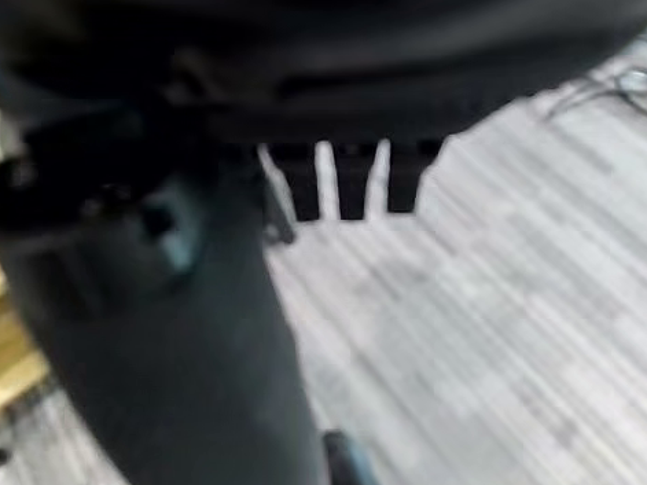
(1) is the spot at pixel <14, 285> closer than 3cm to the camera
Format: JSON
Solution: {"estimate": false}
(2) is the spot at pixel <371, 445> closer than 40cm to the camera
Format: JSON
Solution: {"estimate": false}
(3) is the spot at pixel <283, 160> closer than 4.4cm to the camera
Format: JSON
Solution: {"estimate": false}
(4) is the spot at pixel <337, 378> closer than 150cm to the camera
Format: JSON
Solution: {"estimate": true}
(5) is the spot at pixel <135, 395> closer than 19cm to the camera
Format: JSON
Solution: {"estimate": true}
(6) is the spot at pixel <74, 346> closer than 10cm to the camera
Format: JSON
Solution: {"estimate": true}
